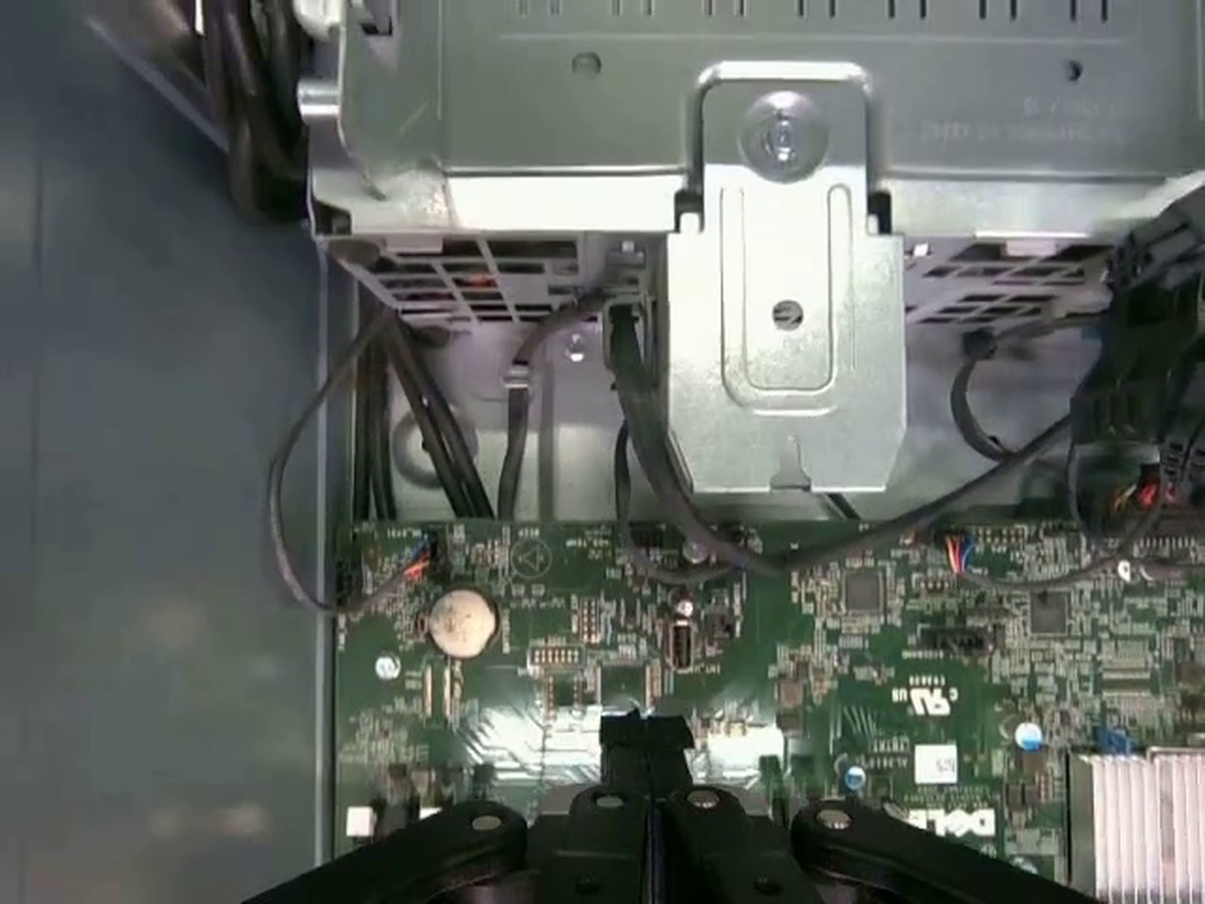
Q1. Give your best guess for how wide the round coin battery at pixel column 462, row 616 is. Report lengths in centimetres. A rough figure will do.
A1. 2 cm

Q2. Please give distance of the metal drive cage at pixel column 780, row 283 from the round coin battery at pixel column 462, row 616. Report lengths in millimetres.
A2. 136 mm

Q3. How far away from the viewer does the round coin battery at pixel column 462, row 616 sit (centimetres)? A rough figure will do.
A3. 23 cm

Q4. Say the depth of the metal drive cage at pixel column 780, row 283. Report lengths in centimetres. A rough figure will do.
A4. 15 cm

